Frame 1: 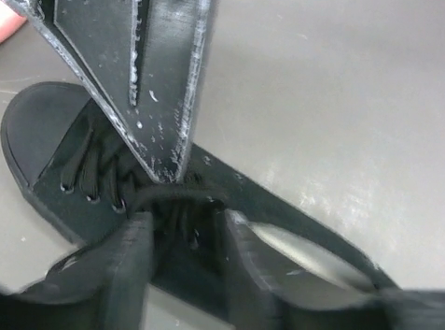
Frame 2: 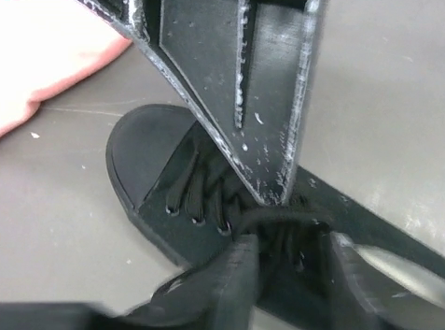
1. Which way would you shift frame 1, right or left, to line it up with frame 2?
right
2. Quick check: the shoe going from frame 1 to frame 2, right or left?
right
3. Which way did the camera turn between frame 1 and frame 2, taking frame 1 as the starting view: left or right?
left
